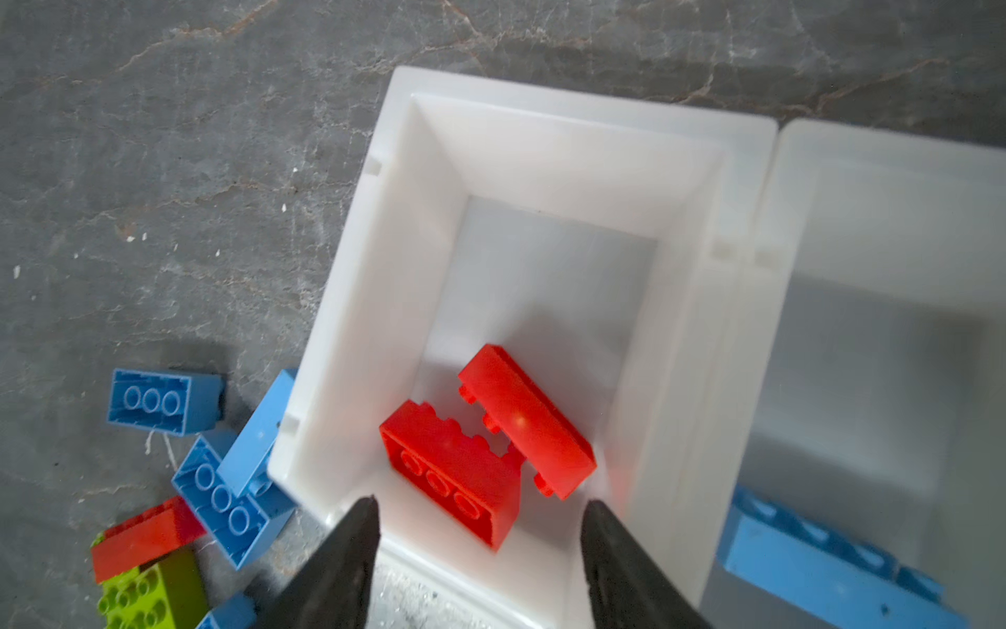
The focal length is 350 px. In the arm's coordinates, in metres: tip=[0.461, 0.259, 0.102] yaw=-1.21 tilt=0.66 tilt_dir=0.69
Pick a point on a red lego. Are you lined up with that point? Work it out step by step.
Red lego: pixel (522, 413)
Where the gripper would land if lowered straight down: (513, 462)
Error right in the picture ≈ 0.005 m
Error up in the picture ≈ 0.019 m
Picture right, in the arm's axes = (cos(yaw), sin(yaw)) = (cos(-1.21), sin(-1.21)) = (0.353, -0.936)
Picture up, in the arm's axes = (-sin(yaw), cos(yaw)) = (0.936, 0.353)
Move = error right × picture right + error up × picture up = 0.005 × (0.353, -0.936) + 0.019 × (0.936, 0.353) = (0.020, 0.002) m
Goal = tip + move = (0.461, 0.259) + (0.020, 0.002) = (0.481, 0.261) m
Distance to move = √(0.020² + 0.002²) = 0.02010 m
Lined up (within 0.02 m)? 0.02010 ≥ 0.02, so no
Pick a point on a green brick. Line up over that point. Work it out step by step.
Green brick: pixel (159, 597)
Where the gripper would land if lowered straight down: (513, 462)
Error right in the picture ≈ -0.206 m
Error up in the picture ≈ -0.082 m
Picture right, in the arm's axes = (cos(yaw), sin(yaw)) = (cos(-1.21), sin(-1.21)) = (0.353, -0.936)
Picture up, in the arm's axes = (-sin(yaw), cos(yaw)) = (0.936, 0.353)
Move = error right × picture right + error up × picture up = -0.206 × (0.353, -0.936) + (-0.082) × (0.936, 0.353) = (-0.149, 0.164) m
Goal = tip + move = (0.461, 0.259) + (-0.149, 0.164) = (0.312, 0.423) m
Distance to move = √((-0.149)² + 0.164²) = 0.222 m
Lined up before the move (within 0.02 m)? 0.222 ≥ 0.02, so no
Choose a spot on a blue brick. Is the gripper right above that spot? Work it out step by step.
Blue brick: pixel (169, 402)
Where the gripper would land if lowered straight down: (513, 462)
Error right in the picture ≈ -0.210 m
Error up in the picture ≈ 0.019 m
Picture right, in the arm's axes = (cos(yaw), sin(yaw)) = (cos(-1.21), sin(-1.21)) = (0.353, -0.936)
Picture up, in the arm's axes = (-sin(yaw), cos(yaw)) = (0.936, 0.353)
Move = error right × picture right + error up × picture up = -0.210 × (0.353, -0.936) + 0.019 × (0.936, 0.353) = (-0.056, 0.203) m
Goal = tip + move = (0.461, 0.259) + (-0.056, 0.203) = (0.405, 0.462) m
Distance to move = √((-0.056)² + 0.203²) = 0.211 m
Lined up (within 0.02 m)? 0.211 ≥ 0.02, so no
